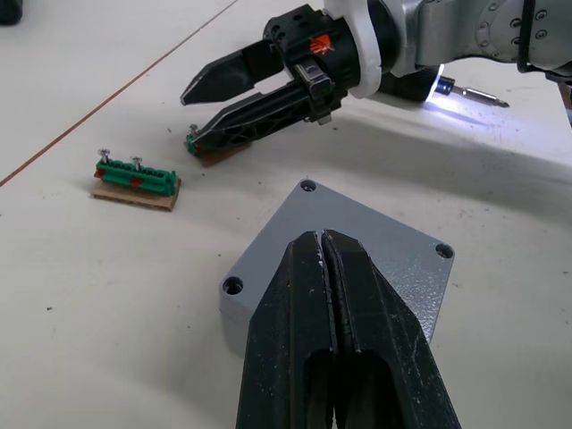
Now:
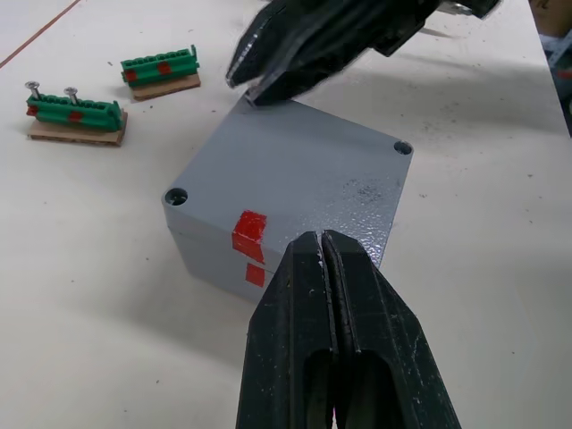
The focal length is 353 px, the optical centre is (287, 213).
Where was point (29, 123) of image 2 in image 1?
[94, 183]
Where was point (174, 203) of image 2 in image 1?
[229, 290]
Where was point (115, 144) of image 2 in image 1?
[167, 209]
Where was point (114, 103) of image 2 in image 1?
[172, 172]
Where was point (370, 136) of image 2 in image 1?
[415, 236]
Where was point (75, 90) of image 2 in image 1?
[140, 159]
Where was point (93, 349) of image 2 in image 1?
[131, 417]
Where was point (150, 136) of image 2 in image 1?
[200, 203]
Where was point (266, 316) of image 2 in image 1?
on the gripper
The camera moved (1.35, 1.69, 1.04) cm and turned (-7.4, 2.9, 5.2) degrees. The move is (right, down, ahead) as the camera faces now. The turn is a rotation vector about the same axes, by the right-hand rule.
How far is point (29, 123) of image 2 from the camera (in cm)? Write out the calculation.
Match in image 1: (94, 183)
Lens distortion: small
With the camera's turn undone = (94, 183) rotated by (7.4, -2.9, -5.2) degrees = (62, 154)
Parallax in x = 62 − 29 = 33 px
Pixels from centre = 62 − 287 = -225 px
Depth = (focal length × move right − pixels from centre × move ahead) / parallax = (353 × 1.35 − (-225) × 1.04) / 33 = (476.55 − (-234)) / 33 = 710.55 / 33 = 21.5 cm
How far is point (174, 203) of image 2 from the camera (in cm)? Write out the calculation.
Match in image 1: (229, 290)
Lens distortion: small
With the camera's turn undone = (229, 290) rotated by (7.4, -2.9, -5.2) degrees = (217, 249)
Parallax in y = 249 − 203 = 46 px
Pixels from centre = 249 − 213 = 36 px
Depth = (focal length × move down − pixels from centre × move ahead) / parallax = (353 × 1.69 − 36 × 1.04) / 46 = (596.57 − 37.44) / 46 = 559.13 / 46 = 12.2 cm
